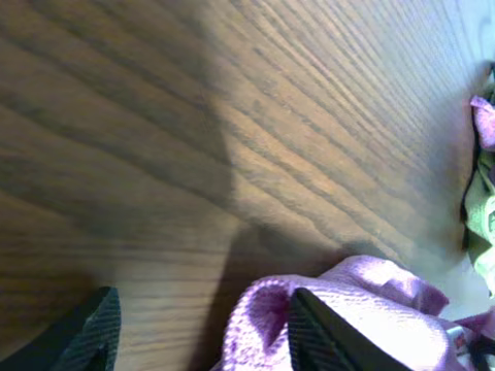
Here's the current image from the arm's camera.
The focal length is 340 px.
**Question:** How far do I need to slide sideways to line up with the green cloth at 488,246? Reply in plain English.
**Answer:** The left-right offset of the green cloth at 488,246 with respect to the end effector is 33.1 centimeters to the right.

**Question:** Compute the depth of the green cloth at 488,246 in camera coordinates. Reply in plain English.
**Answer:** The green cloth at 488,246 appears at a camera distance of 38.1 centimeters.

